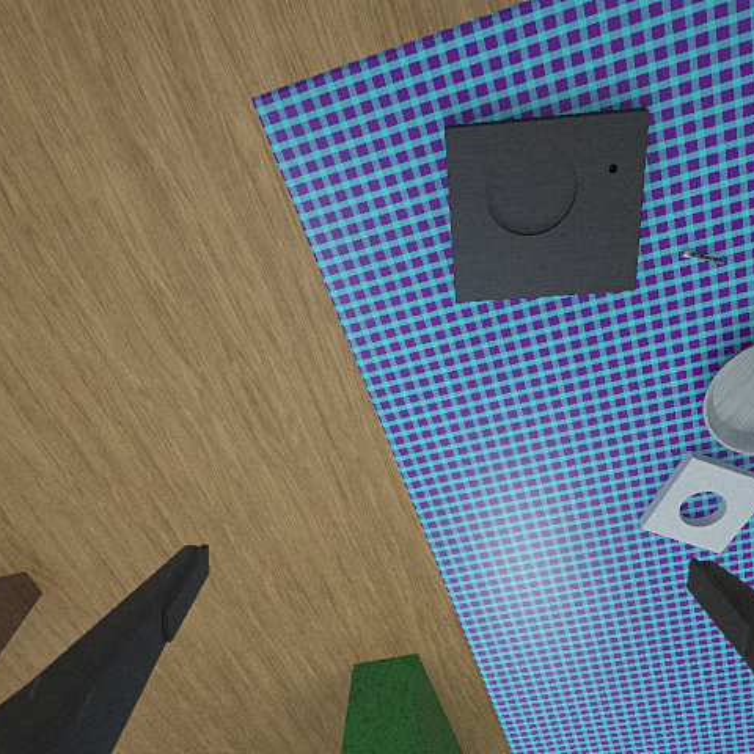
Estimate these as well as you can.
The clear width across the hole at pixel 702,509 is 31 mm.
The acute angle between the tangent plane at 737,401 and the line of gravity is 90°.
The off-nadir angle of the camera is 30°.
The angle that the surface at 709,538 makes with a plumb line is 90°.
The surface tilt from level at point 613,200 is 0°.
